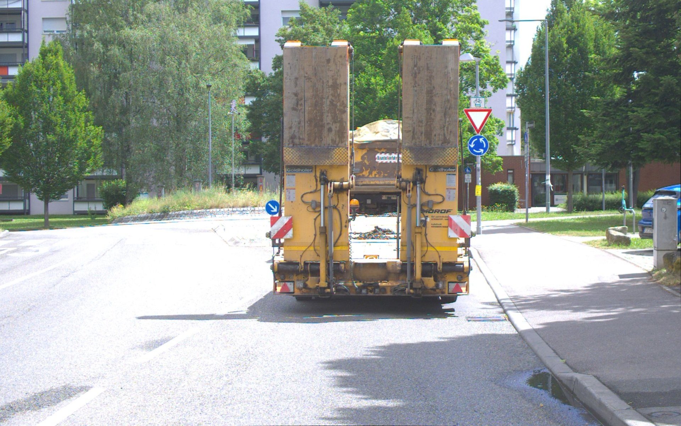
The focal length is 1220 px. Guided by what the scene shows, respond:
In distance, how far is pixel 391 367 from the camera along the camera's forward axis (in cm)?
1118

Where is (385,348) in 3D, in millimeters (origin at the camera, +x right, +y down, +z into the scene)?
(480, 1425, 12450)

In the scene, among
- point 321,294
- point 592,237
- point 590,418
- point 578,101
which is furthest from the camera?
point 578,101

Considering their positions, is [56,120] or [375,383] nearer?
[375,383]

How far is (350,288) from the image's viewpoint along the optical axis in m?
15.3

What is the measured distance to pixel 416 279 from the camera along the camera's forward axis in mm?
15306

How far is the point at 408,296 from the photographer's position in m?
15.4

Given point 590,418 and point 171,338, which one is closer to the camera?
point 590,418

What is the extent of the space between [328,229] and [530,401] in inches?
234

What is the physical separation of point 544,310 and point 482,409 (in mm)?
7065

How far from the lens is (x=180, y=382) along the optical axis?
10034 millimetres

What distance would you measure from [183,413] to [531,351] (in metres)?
4.76

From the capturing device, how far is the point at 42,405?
8803mm

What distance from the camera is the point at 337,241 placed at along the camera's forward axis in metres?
15.2

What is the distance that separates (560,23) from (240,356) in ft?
146

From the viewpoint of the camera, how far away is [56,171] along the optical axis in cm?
6916

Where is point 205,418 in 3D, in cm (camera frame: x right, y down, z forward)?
(-92, 144, 842)

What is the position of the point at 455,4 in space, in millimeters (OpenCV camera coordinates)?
(7610, -13182, 78912)

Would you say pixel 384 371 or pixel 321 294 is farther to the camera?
pixel 321 294

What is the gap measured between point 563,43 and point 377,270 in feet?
127

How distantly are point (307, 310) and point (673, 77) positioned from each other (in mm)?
23612

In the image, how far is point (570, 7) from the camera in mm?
53699

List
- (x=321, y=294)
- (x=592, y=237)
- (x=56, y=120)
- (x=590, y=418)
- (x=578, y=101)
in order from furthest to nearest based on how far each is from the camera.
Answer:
(x=56, y=120)
(x=578, y=101)
(x=592, y=237)
(x=321, y=294)
(x=590, y=418)
